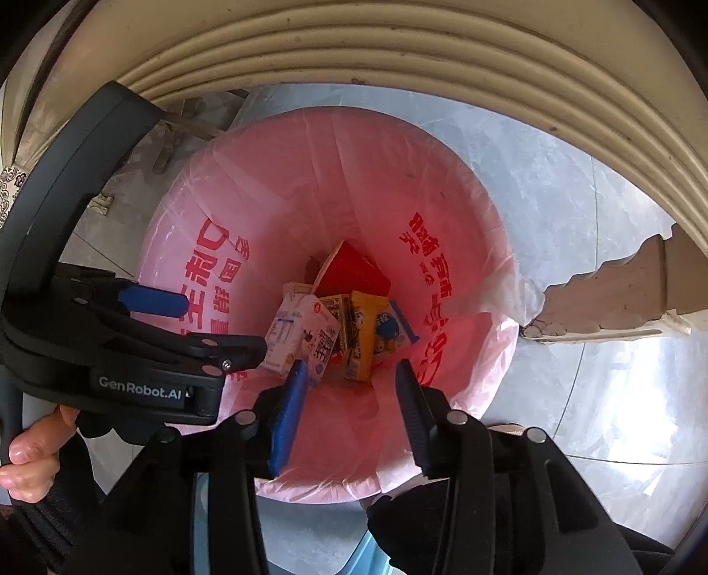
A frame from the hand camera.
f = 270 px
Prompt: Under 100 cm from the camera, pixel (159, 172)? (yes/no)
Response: Yes

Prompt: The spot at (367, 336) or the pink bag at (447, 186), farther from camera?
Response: The spot at (367, 336)

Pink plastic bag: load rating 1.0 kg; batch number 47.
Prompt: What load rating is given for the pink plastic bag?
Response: The pink plastic bag's load rating is given as 1.0 kg.

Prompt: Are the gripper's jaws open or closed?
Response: Open

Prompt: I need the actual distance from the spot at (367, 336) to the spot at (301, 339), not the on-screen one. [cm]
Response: ~7.9 cm

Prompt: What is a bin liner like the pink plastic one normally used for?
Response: It is used to hold rubbish and keep the bin clean.

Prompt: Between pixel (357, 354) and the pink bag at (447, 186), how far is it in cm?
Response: ~20.8 cm

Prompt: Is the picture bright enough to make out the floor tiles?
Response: Yes, it's well lit

